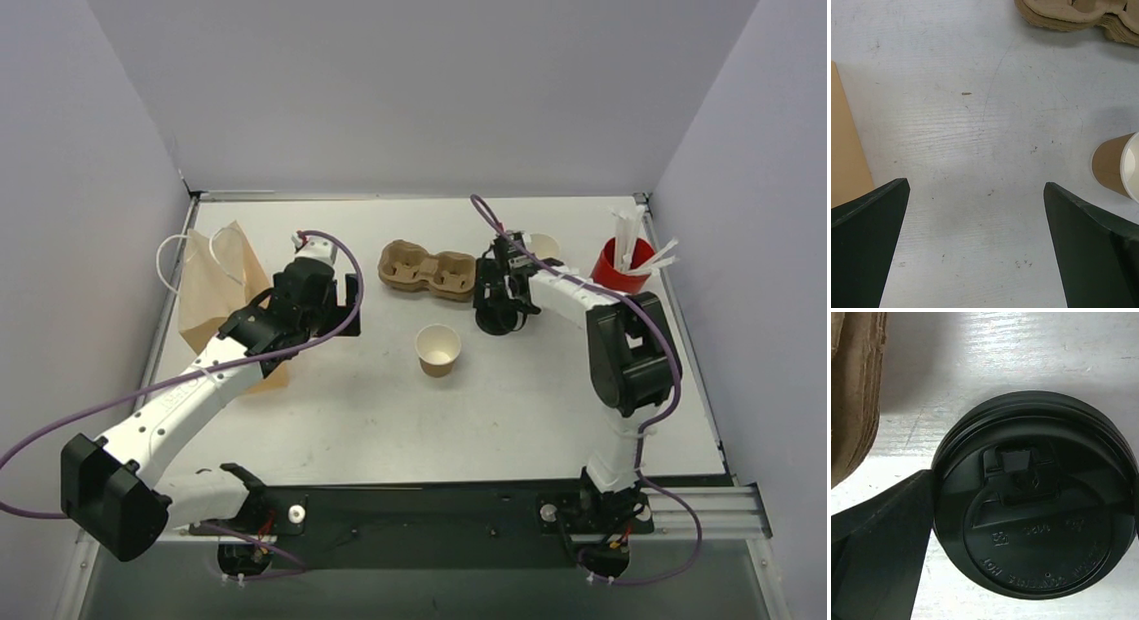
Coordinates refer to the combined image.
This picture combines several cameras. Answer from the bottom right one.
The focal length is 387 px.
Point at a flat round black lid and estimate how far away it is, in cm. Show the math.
Position in the image: (1033, 533)
Opposite edges: (1034, 391), (1034, 598)
Apparent size = 598 - 391 = 207 px
Real size ≈ 8.6 cm
Depth = focal length × real size / apparent size = 387 × 8.6 / 207 = 16.1 cm
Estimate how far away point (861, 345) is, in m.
0.102
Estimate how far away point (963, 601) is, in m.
0.190
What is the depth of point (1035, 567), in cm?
15.4
